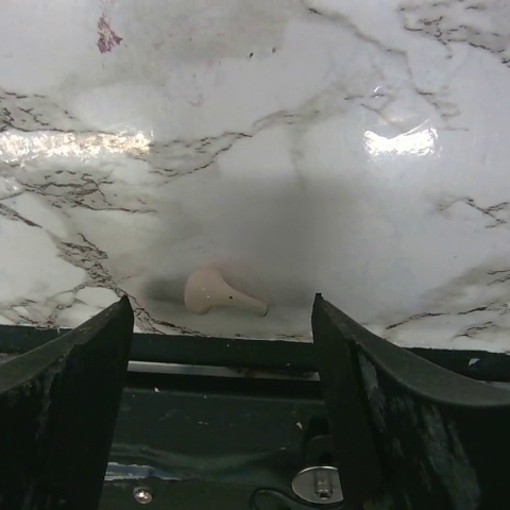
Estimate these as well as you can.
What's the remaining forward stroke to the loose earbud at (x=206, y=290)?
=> Estimated 1.1 centimetres.
